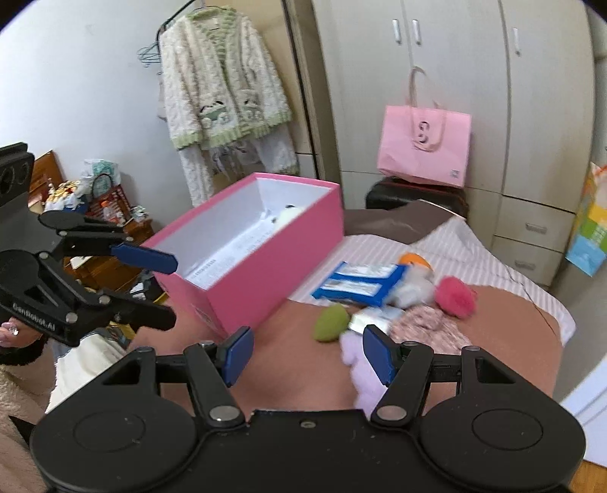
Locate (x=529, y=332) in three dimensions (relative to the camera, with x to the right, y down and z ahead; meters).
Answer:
(0.279, 0.084, 0.270)

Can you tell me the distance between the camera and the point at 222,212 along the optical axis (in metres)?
0.489

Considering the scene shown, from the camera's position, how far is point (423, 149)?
77.7 cm

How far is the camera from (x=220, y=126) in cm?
95.6

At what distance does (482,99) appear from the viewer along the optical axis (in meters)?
0.639

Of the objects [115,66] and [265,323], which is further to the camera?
[115,66]

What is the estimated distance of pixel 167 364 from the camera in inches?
3.20

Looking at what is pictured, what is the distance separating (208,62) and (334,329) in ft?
3.471

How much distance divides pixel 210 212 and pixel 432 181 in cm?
67.3

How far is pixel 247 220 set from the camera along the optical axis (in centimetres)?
53.9

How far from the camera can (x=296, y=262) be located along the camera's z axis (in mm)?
389

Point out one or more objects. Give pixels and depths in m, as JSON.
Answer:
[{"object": "cardigan", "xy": [224, 87], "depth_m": 0.903}, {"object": "lilac plush", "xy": [357, 364], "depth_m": 0.266}, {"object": "box", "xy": [266, 273], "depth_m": 0.343}]

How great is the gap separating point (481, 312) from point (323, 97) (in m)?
1.088

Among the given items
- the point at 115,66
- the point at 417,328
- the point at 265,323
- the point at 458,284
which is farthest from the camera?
the point at 115,66

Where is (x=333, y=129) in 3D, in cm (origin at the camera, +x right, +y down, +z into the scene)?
(11.0, -60.1, 114.8)

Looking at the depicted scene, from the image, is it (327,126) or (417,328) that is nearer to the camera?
(417,328)

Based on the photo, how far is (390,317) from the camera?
29.1cm

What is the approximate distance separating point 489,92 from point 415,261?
708mm
